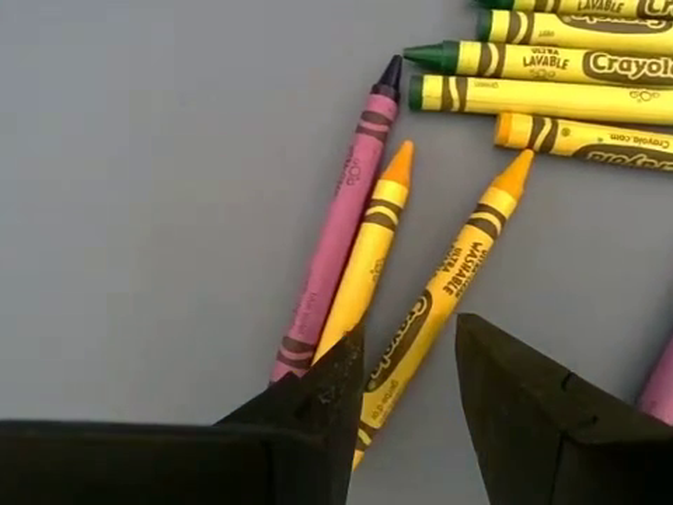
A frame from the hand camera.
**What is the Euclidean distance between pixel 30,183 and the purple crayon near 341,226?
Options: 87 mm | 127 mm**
87 mm

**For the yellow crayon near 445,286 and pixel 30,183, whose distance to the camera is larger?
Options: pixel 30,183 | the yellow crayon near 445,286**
pixel 30,183

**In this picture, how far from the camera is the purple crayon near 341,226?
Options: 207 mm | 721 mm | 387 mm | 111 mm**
111 mm

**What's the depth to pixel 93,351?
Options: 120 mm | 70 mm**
120 mm

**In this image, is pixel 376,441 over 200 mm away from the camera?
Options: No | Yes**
No

